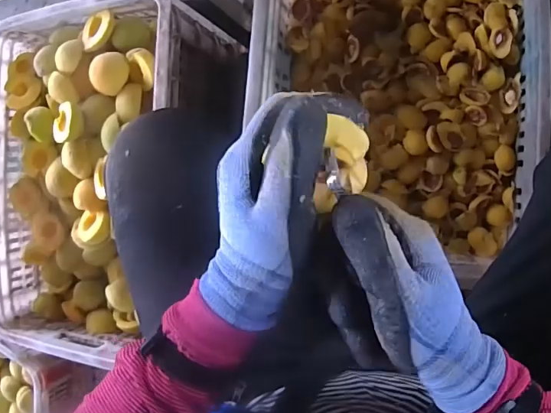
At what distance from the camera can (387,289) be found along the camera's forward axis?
0.767 feet

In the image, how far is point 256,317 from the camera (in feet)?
0.885

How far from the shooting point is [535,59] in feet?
1.504

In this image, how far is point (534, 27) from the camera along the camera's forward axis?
1.501 ft

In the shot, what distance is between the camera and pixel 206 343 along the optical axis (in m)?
0.276

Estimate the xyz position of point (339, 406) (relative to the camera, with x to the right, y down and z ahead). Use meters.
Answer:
(0.048, 0.149, 0.325)

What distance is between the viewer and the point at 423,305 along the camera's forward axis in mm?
233

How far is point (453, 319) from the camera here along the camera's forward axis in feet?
0.791

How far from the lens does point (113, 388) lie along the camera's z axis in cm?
28.8

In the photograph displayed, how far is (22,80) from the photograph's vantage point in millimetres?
670
